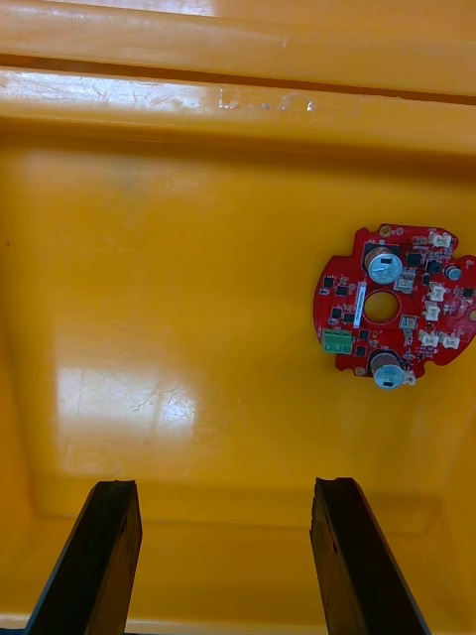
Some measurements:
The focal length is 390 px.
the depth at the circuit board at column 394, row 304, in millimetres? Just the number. 218
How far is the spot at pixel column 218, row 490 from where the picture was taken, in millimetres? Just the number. 279
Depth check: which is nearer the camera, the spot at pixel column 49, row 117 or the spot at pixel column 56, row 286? spot at pixel column 49, row 117
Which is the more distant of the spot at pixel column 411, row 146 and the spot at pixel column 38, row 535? spot at pixel column 38, row 535
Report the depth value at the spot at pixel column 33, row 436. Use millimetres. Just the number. 261
